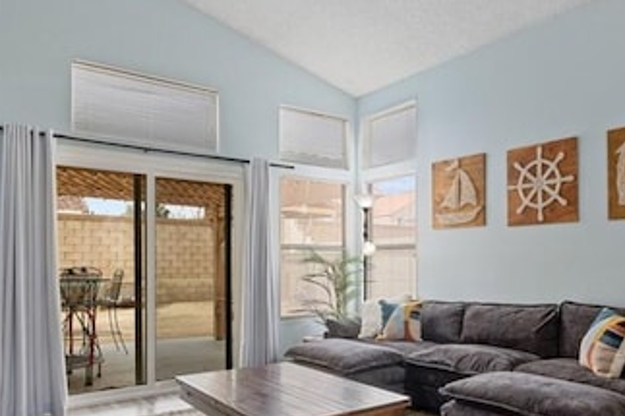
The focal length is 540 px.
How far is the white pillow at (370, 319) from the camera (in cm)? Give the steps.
Edges: (373, 299), (369, 338)
Real size ≈ 36.4 cm
Apparent size = sqrt((373 - 369)^2 + (338 - 299)^2) = 39 px
Depth = focal length * real size / apparent size = 540 * 36.4 / 39 = 504.0 cm
